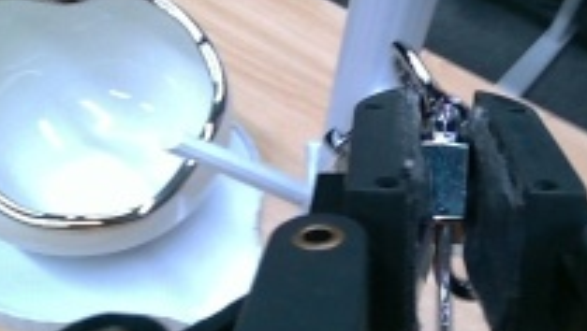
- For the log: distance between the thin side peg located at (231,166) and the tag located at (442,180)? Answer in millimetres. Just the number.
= 96
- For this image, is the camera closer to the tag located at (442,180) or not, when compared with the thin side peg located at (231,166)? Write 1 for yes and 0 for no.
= 1
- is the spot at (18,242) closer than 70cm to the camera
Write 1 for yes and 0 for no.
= 1
